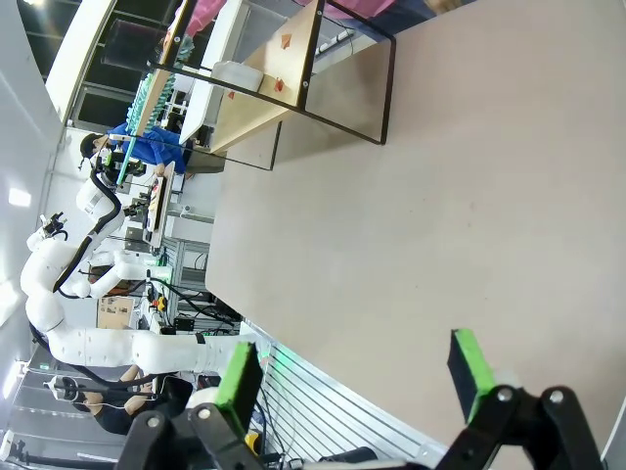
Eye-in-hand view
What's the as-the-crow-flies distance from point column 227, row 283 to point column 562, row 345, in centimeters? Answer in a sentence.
The distance of point column 227, row 283 from point column 562, row 345 is about 86.0 centimeters.
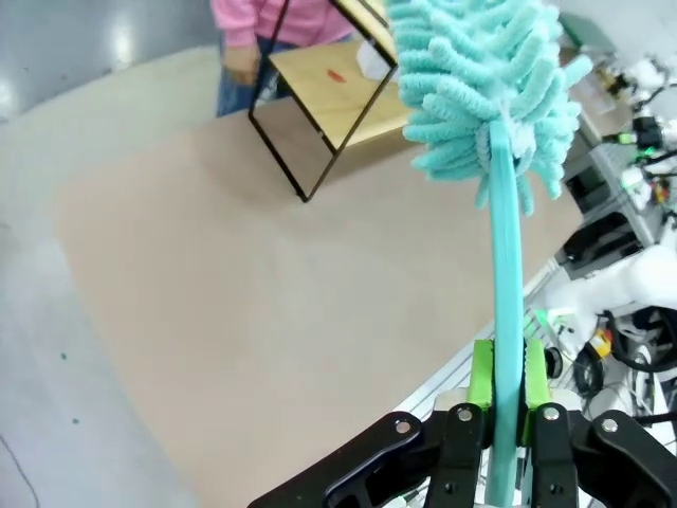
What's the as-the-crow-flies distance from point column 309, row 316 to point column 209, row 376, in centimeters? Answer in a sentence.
The distance of point column 309, row 316 from point column 209, row 376 is about 20.0 centimeters.
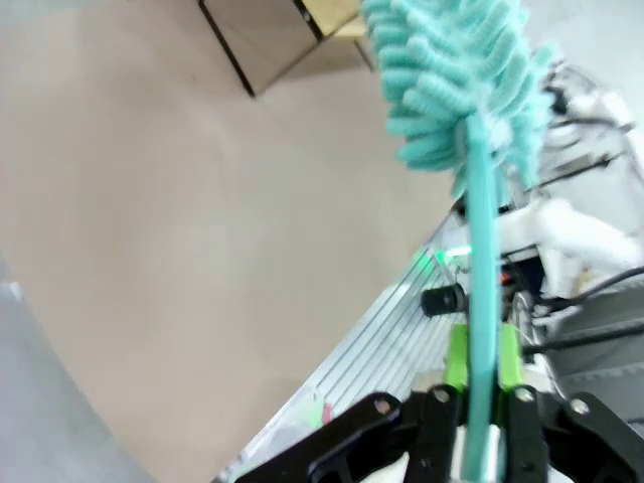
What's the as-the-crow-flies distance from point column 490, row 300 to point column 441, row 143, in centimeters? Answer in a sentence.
The distance of point column 490, row 300 from point column 441, row 143 is about 7.2 centimeters.
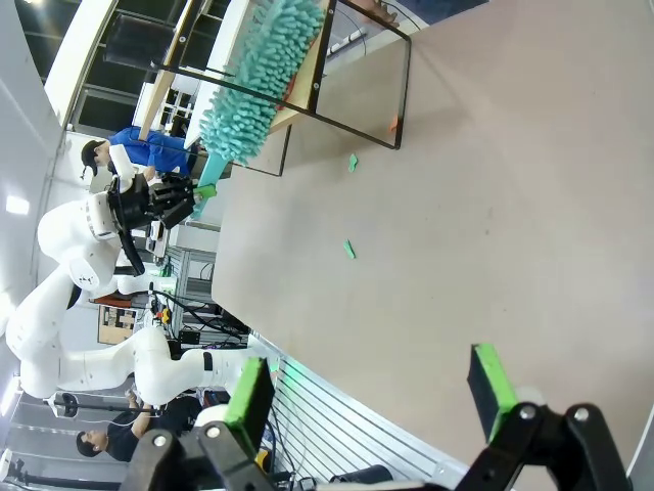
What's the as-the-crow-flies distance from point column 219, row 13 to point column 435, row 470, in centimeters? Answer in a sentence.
The distance of point column 219, row 13 from point column 435, row 470 is about 507.9 centimeters.
